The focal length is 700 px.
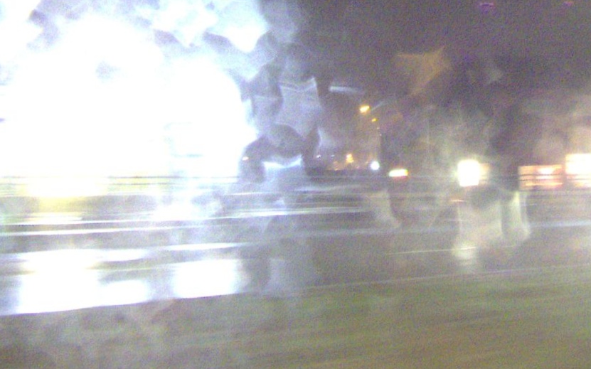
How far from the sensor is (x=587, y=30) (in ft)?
23.2

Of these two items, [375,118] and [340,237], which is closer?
[340,237]

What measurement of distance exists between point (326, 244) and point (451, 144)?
2411cm

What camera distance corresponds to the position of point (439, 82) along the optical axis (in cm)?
3609

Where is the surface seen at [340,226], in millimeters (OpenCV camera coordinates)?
(1042, 921, 16054)

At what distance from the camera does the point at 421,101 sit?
124 feet

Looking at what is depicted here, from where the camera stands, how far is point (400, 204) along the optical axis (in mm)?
24469

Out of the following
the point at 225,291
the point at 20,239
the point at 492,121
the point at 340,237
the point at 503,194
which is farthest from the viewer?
the point at 492,121

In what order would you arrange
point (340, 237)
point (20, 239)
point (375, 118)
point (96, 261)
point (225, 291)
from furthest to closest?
point (375, 118) > point (340, 237) > point (20, 239) > point (96, 261) > point (225, 291)

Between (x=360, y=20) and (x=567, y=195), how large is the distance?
783 centimetres

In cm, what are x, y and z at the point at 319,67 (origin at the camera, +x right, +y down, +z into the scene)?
(63, -287, 1767)

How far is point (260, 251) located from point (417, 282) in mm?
4828

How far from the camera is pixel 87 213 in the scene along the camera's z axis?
680 inches

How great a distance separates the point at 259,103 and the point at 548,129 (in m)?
21.2

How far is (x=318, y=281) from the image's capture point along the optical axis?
26.0 feet

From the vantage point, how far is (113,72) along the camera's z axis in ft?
93.9

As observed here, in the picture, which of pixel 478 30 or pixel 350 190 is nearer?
pixel 478 30

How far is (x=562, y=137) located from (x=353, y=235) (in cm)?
2263

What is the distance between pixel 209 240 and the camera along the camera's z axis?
46.6 feet

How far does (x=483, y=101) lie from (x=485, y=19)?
27.1 meters

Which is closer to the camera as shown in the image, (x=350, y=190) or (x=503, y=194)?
(x=350, y=190)

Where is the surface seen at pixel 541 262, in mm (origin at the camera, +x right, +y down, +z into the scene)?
(3351, 1015, 9353)

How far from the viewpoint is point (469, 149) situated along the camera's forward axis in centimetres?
3433
